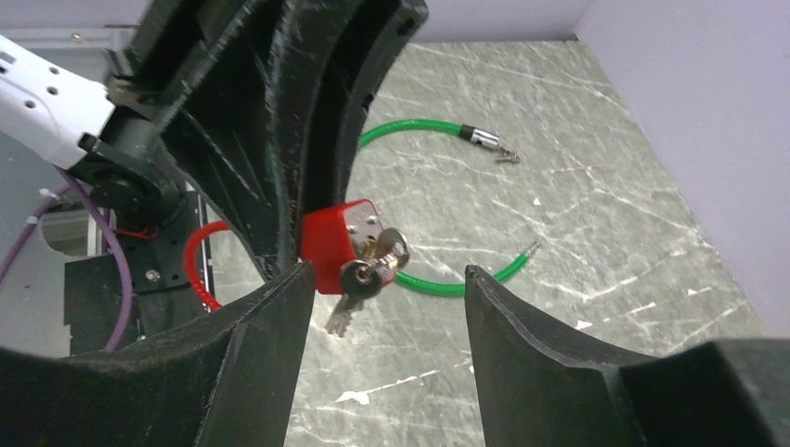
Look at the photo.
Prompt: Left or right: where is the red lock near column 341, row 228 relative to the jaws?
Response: left

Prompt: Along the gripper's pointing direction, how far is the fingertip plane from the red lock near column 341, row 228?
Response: 0.6 centimeters

